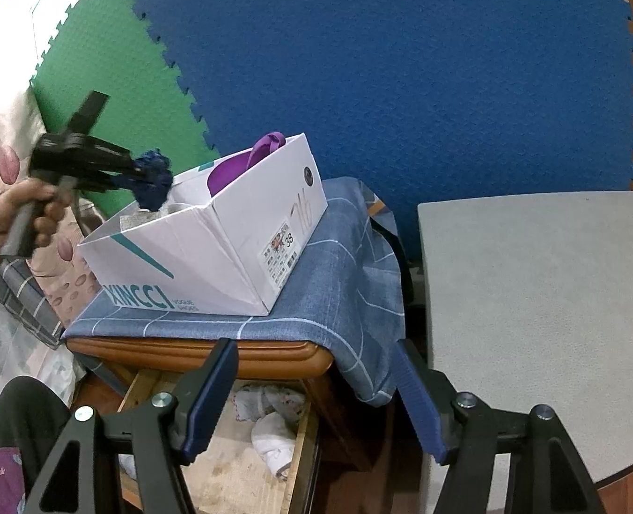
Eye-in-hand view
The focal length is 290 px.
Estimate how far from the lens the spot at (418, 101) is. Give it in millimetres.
Roughly 429 mm from the viewpoint.
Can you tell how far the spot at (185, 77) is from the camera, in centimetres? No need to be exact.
The camera is 48 cm from the spot at (185, 77).
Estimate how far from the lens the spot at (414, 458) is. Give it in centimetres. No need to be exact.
About 46 cm.
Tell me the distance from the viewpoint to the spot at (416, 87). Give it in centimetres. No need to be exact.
Around 41 cm.
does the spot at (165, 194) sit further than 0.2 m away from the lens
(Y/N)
Y
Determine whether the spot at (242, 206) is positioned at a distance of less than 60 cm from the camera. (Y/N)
Y
